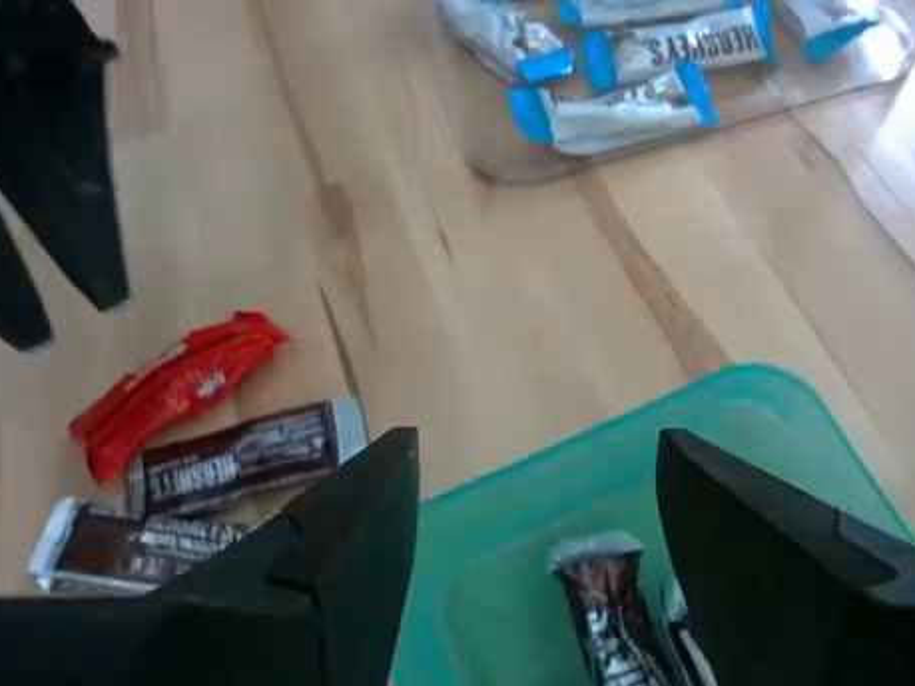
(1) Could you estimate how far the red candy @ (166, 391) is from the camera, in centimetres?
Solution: 23.1 centimetres
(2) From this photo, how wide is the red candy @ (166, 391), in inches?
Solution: 0.9 inches
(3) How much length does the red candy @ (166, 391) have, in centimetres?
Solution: 7.7 centimetres
